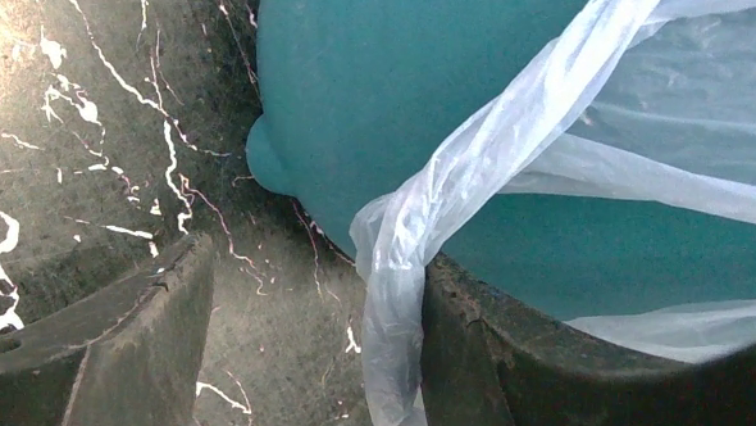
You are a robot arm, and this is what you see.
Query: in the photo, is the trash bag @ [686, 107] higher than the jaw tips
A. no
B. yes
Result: B
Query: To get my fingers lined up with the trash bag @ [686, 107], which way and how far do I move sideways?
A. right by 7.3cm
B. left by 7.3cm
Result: A
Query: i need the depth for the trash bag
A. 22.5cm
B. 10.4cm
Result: B
